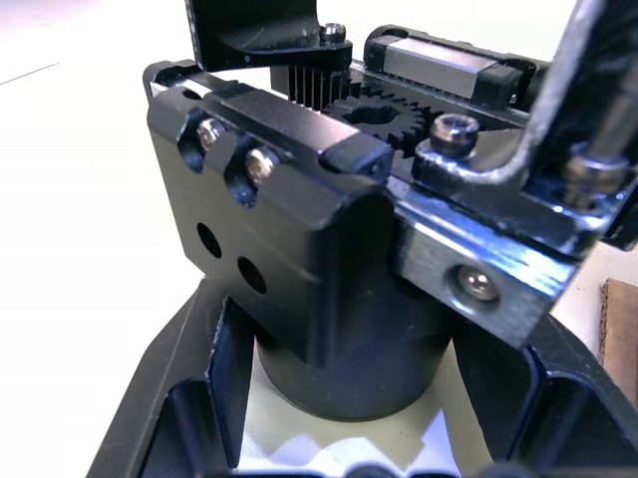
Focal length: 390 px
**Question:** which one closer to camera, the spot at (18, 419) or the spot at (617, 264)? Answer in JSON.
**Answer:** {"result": "spot at (18, 419)"}

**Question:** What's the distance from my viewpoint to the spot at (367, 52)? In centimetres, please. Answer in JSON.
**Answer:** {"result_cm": 7.5}

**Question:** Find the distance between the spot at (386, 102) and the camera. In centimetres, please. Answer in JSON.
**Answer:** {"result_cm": 6.7}

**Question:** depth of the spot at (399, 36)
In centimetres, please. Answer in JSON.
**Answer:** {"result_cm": 7.6}

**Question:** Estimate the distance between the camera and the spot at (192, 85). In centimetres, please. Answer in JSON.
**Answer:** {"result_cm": 6.3}

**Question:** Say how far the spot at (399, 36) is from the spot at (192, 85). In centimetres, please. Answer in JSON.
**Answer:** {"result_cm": 4.1}

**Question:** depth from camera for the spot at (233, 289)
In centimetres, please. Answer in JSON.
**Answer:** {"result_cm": 6.0}

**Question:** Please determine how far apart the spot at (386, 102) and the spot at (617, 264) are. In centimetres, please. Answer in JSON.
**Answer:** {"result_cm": 10.3}

